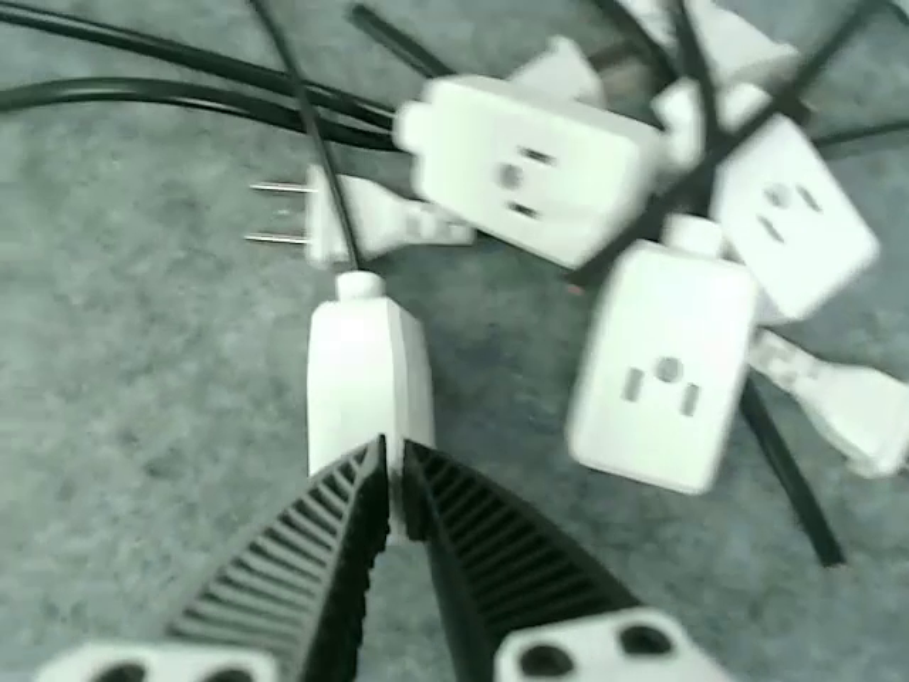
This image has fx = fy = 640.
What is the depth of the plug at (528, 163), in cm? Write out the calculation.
Actual size ≈ 5.9 cm
Endpoints: (400, 110), (638, 209)
Apparent size = sqrt((638 - 400)^2 + (209 - 110)^2) = 258 px
Distance from the camera = focal length * actual size / apparent size = 640 * 5.9 / 258 = 14.6 cm
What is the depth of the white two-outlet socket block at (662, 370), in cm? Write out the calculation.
Actual size ≈ 5.7 cm
Endpoints: (634, 480), (702, 220)
Apparent size = sqrt((702 - 634)^2 + (480 - 220)^2) = 269 px
Distance from the camera = focal length * actual size / apparent size = 640 * 5.7 / 269 = 13.6 cm
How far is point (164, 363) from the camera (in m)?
0.158
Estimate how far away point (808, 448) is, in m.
0.159
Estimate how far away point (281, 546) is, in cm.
9.3
